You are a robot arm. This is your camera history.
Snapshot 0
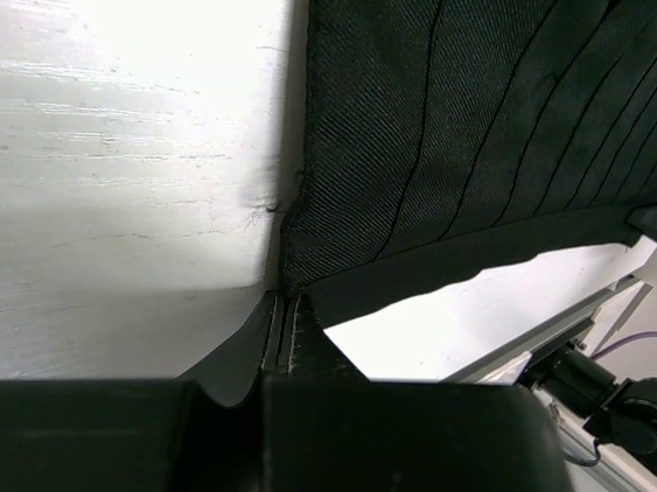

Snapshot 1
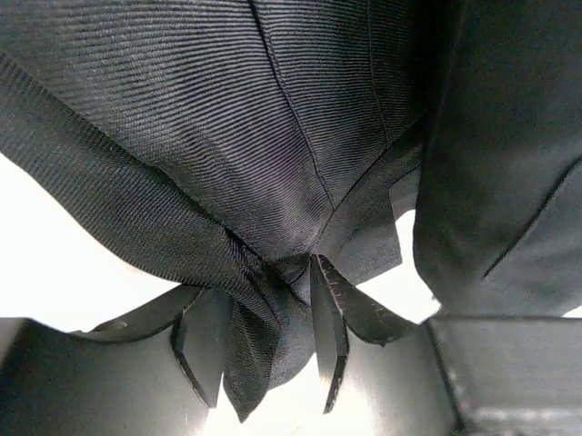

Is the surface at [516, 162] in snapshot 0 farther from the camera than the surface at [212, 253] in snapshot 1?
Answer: Yes
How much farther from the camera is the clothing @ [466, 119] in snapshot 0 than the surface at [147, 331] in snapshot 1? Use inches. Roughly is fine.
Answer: 4
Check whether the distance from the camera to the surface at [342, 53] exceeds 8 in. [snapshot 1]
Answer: No
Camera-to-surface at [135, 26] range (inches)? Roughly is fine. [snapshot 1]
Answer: 3
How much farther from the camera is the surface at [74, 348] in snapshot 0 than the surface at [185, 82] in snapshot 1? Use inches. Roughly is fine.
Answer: 1
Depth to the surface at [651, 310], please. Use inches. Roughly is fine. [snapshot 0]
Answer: 29
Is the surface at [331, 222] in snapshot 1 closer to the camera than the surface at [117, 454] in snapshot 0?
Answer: No
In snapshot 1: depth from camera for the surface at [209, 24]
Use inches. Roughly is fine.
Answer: 3
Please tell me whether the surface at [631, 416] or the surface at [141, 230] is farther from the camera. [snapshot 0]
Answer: surface at [631, 416]
